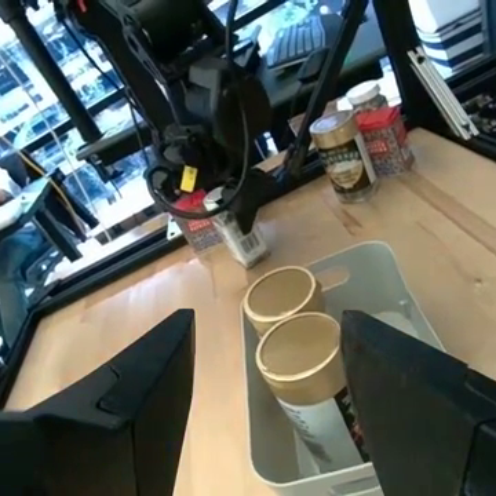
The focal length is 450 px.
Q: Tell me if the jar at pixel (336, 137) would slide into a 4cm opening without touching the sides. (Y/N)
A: N
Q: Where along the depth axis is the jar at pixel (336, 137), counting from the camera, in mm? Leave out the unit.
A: 550
